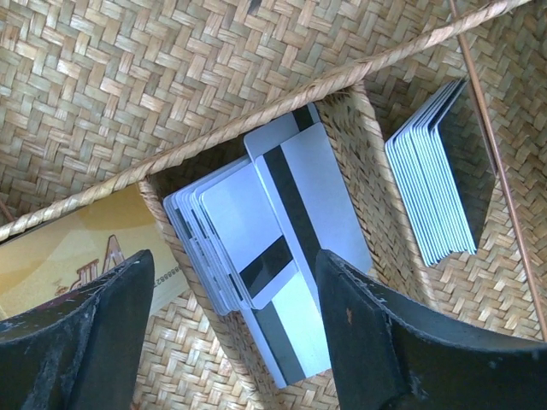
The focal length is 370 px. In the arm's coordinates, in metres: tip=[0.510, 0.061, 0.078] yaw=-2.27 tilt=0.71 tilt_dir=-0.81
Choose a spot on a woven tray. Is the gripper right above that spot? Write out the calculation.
Woven tray: at (49, 123)
Going straight down, the gripper lands at: (234, 258)
Error right in the image ≈ -0.087 m
Error up in the image ≈ 0.055 m
Image right, in the arm's axes = (cos(yaw), sin(yaw)) = (cos(-2.27), sin(-2.27)) = (-0.644, -0.765)
Image up, in the arm's axes = (-sin(yaw), cos(yaw)) = (0.765, -0.644)
Move = error right × image right + error up × image up = -0.087 × (-0.644, -0.765) + 0.055 × (0.765, -0.644) = (0.098, 0.031) m
New position = tip + move = (0.510, 0.061) + (0.098, 0.031) = (0.608, 0.092) m
Length of the move = √(0.098² + 0.031²) = 0.103 m
Lined up (within 0.02 m)? 0.103 ≥ 0.02, so no
